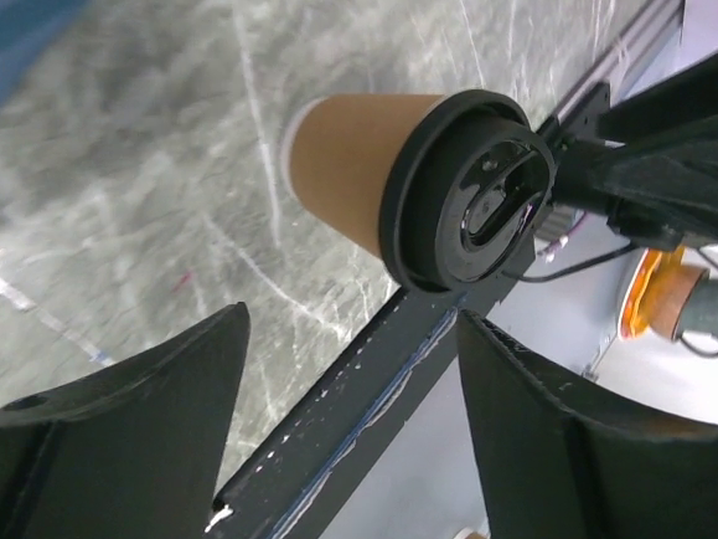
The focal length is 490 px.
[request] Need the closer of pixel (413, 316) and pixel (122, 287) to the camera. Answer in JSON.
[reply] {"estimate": "pixel (122, 287)"}
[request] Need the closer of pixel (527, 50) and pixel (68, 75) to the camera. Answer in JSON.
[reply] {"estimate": "pixel (68, 75)"}
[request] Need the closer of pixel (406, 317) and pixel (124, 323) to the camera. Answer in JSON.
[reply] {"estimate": "pixel (124, 323)"}
